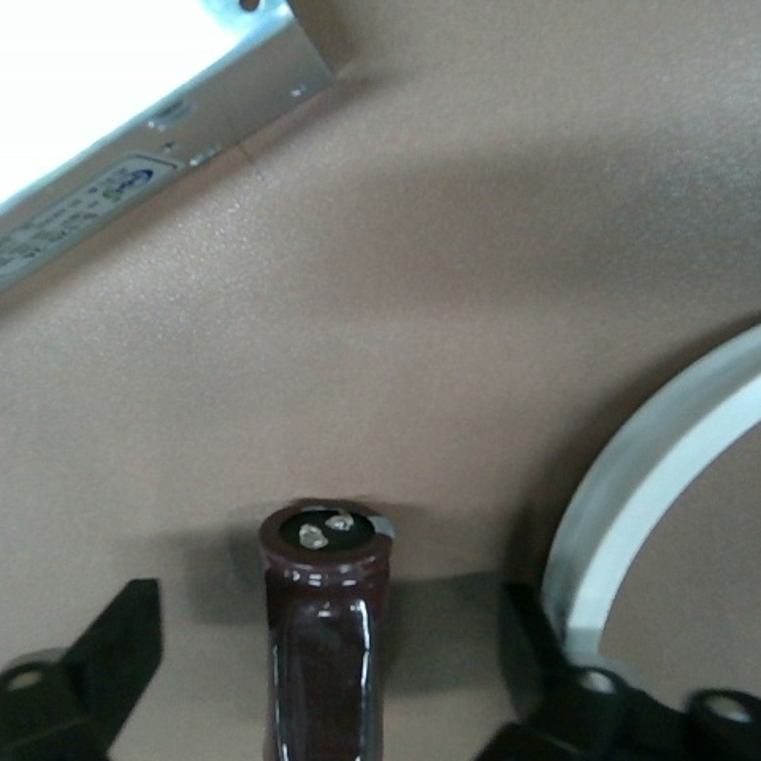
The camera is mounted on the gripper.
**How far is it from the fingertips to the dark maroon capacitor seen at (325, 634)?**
0.037 m.

